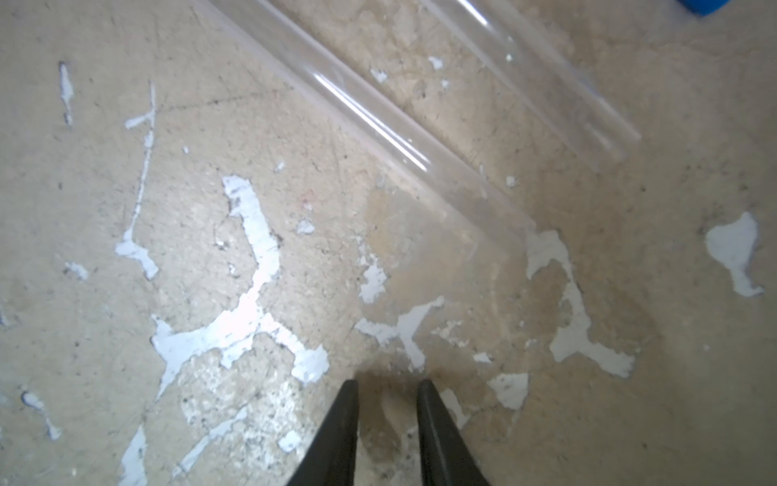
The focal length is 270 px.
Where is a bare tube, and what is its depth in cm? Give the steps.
Location: (487, 24)
Edges: (512, 90), (553, 47)
Span in the image = √((553 - 512)² + (90 - 47)²) = 59 px
Real span ≈ 2.0 cm
Distance from the camera = focal length · real span / span in the image = 270 · 2.0 / 59 = 9.2 cm
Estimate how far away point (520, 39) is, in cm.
9.4
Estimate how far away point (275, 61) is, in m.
0.090
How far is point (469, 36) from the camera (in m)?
0.093
